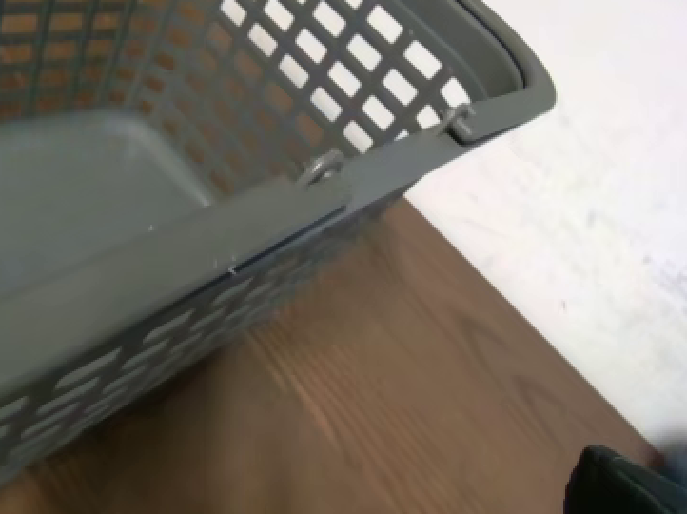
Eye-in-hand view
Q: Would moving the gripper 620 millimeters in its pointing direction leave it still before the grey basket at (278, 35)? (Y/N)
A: N
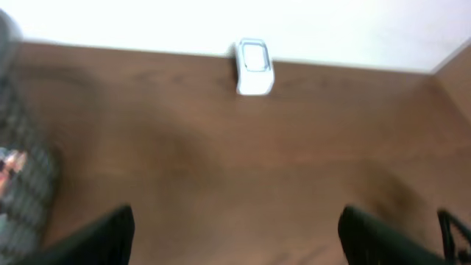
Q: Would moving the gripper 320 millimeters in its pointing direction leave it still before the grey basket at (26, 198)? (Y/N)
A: N
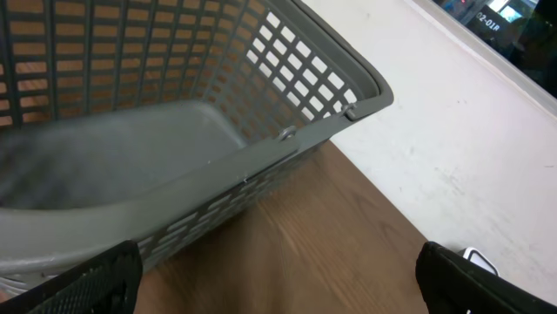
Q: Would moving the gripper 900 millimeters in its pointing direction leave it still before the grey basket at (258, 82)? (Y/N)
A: N
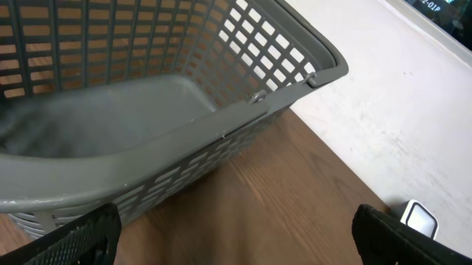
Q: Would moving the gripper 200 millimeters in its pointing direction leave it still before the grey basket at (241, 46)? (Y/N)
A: Y
